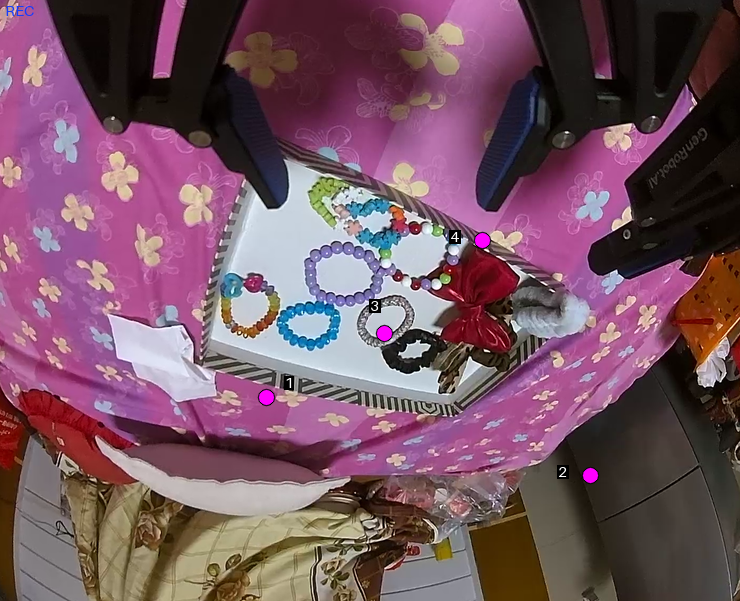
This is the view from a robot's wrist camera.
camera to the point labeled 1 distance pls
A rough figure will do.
It's roughly 0.41m from the lens.
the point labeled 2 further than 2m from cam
No.
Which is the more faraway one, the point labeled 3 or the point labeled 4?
The point labeled 3 is deeper.
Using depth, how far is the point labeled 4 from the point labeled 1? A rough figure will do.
The distance is about 0.33m.
